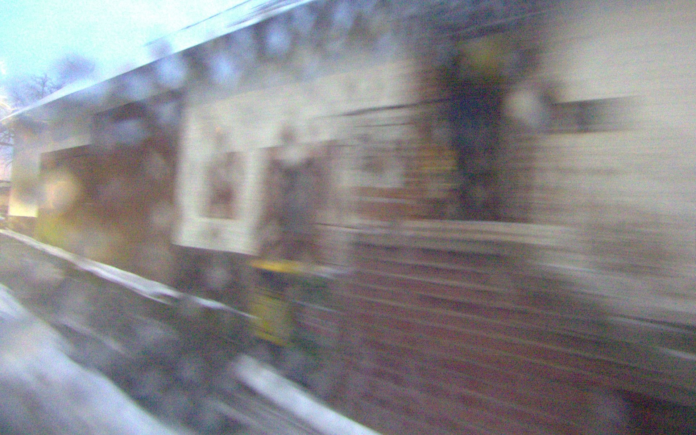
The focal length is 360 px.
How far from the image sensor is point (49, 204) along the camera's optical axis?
8.99 meters

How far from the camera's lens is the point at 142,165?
6718 millimetres

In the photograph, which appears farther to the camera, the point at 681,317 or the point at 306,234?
the point at 306,234

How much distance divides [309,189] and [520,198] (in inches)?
98.1

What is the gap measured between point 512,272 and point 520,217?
62.6 inches

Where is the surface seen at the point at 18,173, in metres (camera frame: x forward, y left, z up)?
(10.44, 9.65, 1.52)

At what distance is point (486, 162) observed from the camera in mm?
4103

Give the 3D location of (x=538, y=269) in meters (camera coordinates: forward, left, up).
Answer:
(2.05, -1.08, -0.23)

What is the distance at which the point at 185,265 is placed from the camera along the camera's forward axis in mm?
5773

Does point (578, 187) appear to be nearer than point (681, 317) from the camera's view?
No

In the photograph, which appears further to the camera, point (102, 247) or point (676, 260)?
point (102, 247)

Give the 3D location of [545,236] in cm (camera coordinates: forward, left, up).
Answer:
(303, -166, -8)

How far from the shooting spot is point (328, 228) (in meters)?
4.20

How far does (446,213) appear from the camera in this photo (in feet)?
13.8

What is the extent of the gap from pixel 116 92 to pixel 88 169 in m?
2.18

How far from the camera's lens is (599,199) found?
112 inches

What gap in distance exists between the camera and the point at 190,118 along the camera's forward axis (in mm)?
5871

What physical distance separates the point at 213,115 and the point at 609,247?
5277 millimetres

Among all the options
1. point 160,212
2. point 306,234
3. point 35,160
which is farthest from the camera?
point 35,160

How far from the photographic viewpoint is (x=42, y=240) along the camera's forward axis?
30.4 feet

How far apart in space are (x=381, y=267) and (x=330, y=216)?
1888 millimetres

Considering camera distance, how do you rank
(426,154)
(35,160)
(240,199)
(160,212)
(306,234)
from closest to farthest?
1. (426,154)
2. (306,234)
3. (240,199)
4. (160,212)
5. (35,160)

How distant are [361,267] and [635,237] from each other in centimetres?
209
